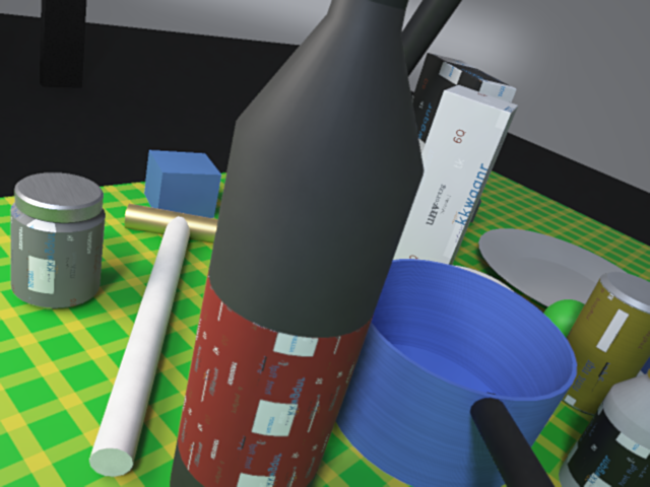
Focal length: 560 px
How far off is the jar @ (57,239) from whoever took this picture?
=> Around 42.4 centimetres
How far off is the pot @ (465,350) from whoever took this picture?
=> Around 52.0 centimetres
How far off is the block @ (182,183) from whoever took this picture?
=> Around 62.8 centimetres
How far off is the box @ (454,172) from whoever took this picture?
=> Around 60.4 centimetres
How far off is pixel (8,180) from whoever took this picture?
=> Around 204.0 centimetres
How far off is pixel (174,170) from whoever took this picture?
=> Around 62.2 centimetres
